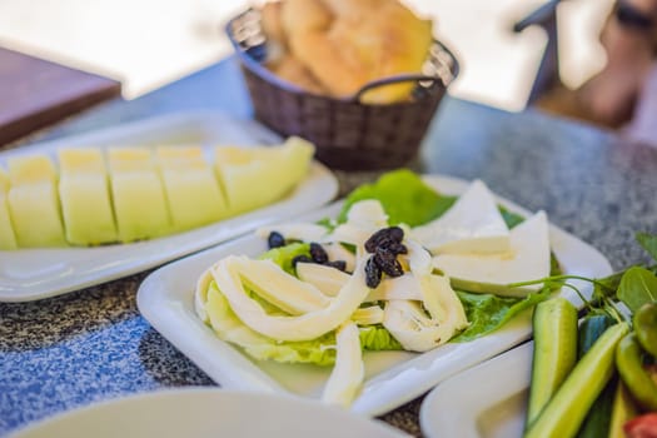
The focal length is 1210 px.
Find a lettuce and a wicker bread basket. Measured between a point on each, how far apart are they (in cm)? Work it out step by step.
Lettuce: at (262, 342), depth ≈ 61.7 cm
Wicker bread basket: at (342, 117), depth ≈ 80.4 cm
Offset in the image plane ≈ 13.7 cm
Depth offset = 80.4 - 61.7 = 18.7 cm
Total distance = sqrt(offset in the image plane^2 + depth offset^2) = sqrt(13.7^2 + 18.7^2) = 23.2 cm
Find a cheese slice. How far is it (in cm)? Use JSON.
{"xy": [503, 263], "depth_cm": 69.2}
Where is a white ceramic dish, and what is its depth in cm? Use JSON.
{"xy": [310, 378], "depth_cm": 62.1}
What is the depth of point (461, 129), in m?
0.936
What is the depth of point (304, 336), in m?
0.619
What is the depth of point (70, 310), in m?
0.670
